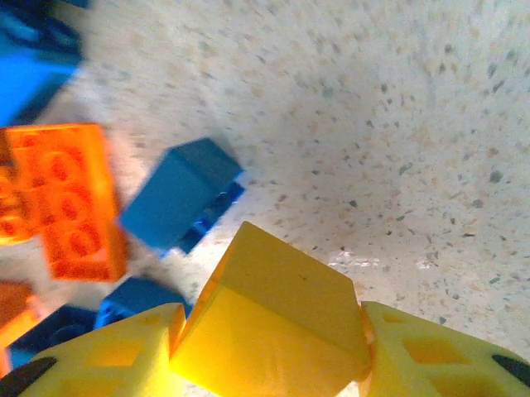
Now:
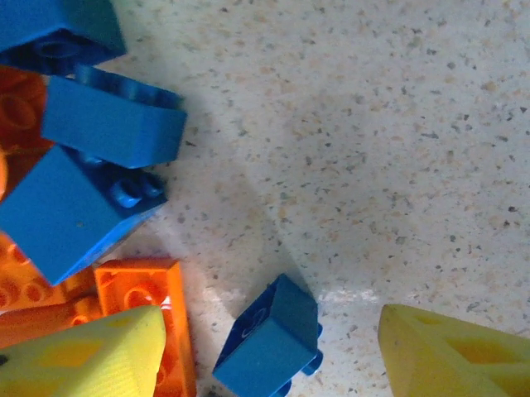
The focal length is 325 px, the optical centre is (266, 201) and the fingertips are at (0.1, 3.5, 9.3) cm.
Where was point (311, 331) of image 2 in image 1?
[220, 178]
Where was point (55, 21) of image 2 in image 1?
out of view
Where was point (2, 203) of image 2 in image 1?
out of view
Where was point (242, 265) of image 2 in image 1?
[165, 129]
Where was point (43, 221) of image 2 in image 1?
out of view
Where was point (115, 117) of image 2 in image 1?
out of view
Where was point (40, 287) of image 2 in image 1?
out of view
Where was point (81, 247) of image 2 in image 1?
out of view
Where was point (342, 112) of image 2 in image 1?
out of view
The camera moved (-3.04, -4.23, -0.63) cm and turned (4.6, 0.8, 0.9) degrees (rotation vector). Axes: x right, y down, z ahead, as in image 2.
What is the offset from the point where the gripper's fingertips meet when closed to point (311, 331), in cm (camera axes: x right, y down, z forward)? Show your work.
Match in image 1: (220, 178)
Lens distortion: small
Corrected for the turn = (220, 178) rotated by (-4.6, -0.8, -0.9) degrees = (215, 205)
Parallax in y = 205 - 331 = -126 px
Pixels from centre = 205 - 201 = 4 px
Depth = (focal length * move down - pixels from centre * move ahead) / parallax = (325 * (-4.23) - 4 * (-0.63)) / (-126) = (-1374.75 - (-2.52)) / (-126) = -1372.23 / (-126) = 10.9 cm
Right of the camera = (x - centre x) * depth / focal length = (311 - 266) * 10.9 / 325 = 1.5 cm
Down from the camera = (y - centre y) * depth / focal length = (331 - 201) * 10.9 / 325 = 4.4 cm
From the fingertips = (right, down, depth) - fingertips = (1.5, 4.4, 10.9) - (0.1, 3.5, 9.3) = (1.4, 0.9, 1.6) cm
Between the fingers? maybe
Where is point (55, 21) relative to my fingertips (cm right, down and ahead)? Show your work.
Match in image 1: out of view, so can't triangulate
Depth ~ 9.0 cm
Right of the camera = (x - centre x) * depth / focal length = (55 - 266) * 9.0 / 325 = -5.8 cm
Down from the camera = (y - centre y) * depth / focal length = (21 - 201) * 9.0 / 325 = -5.0 cm
From the fingertips = (right, down, depth) - fingertips = (-5.8, -5.0, 9.0) - (0.1, 3.5, 9.3) = (-5.9, -8.5, -0.3) cm
Between the fingers? no
